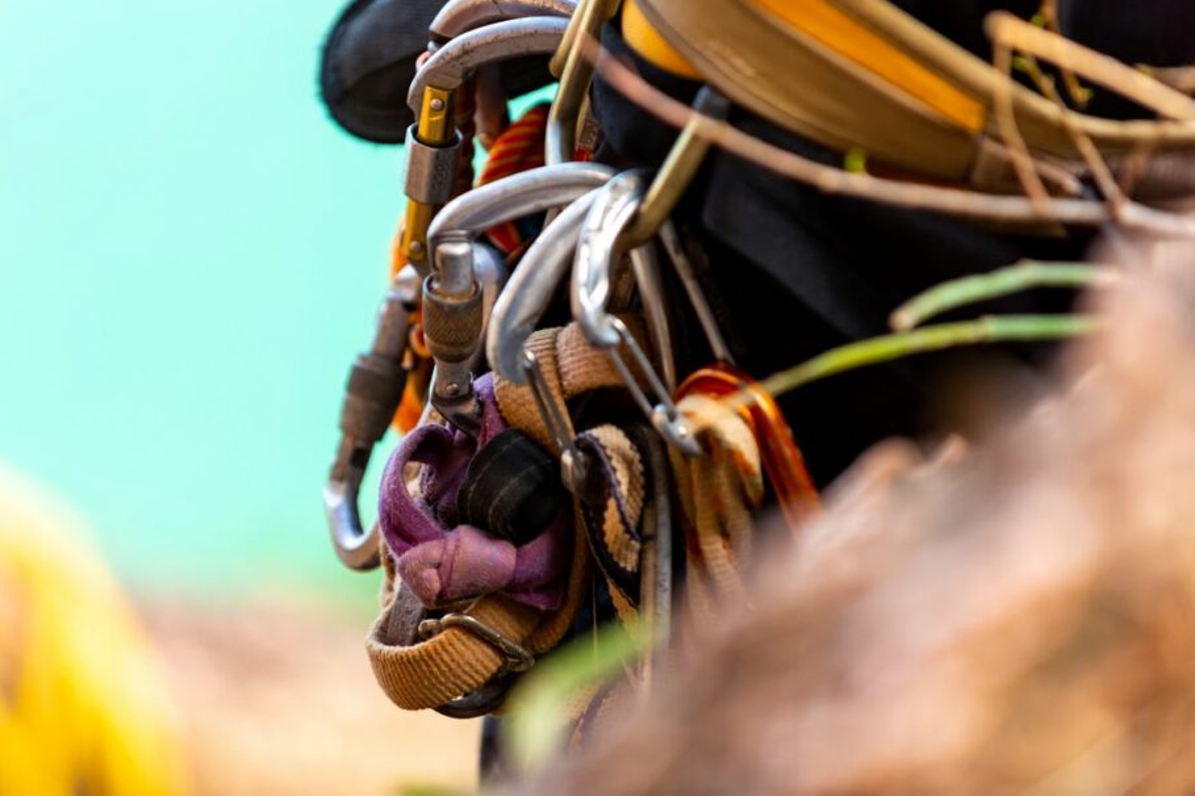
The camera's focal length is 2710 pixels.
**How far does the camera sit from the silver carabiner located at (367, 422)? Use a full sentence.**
The camera is separated from the silver carabiner located at (367, 422) by 34.2 in.

